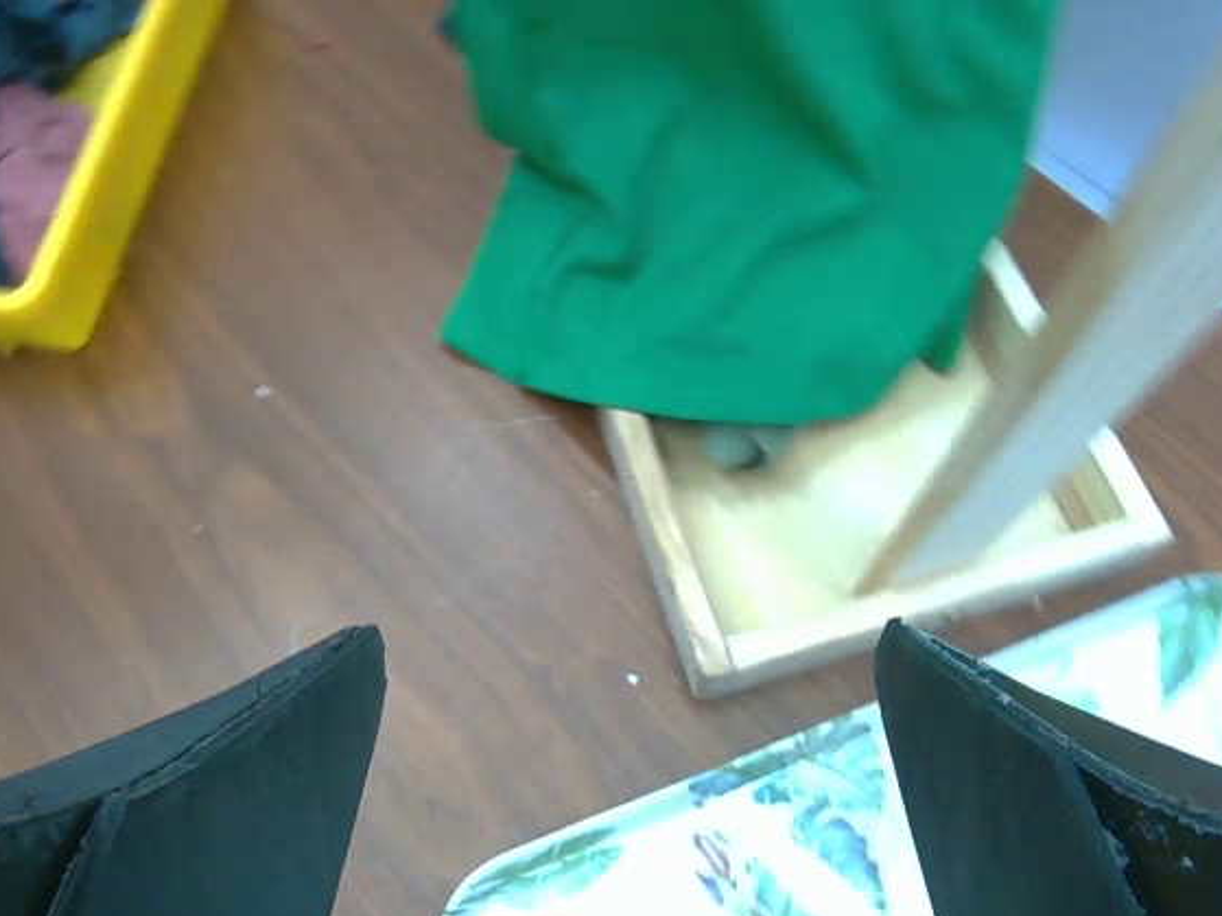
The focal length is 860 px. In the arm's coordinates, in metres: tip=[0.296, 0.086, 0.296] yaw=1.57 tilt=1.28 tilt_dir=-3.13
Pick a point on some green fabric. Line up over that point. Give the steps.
Green fabric: at (757, 195)
Going straight down, the gripper lands at: (645, 806)
Error right in the picture ≈ 0.057 m
Error up in the picture ≈ 0.284 m
Picture right, in the arm's axes = (cos(yaw), sin(yaw)) = (cos(1.57), sin(1.57)) = (0.001, 1.000)
Picture up, in the arm's axes = (-sin(yaw), cos(yaw)) = (-1.000, 0.001)
Move = error right × picture right + error up × picture up = 0.057 × (0.001, 1.000) + 0.284 × (-1.000, 0.001) = (-0.284, 0.057) m
New position = tip + move = (0.296, 0.086) + (-0.284, 0.057) = (0.012, 0.143) m
Distance to move = √((-0.284)² + 0.057²) = 0.290 m
Lined up already (within 0.02 m)? 0.290 ≥ 0.02, so no
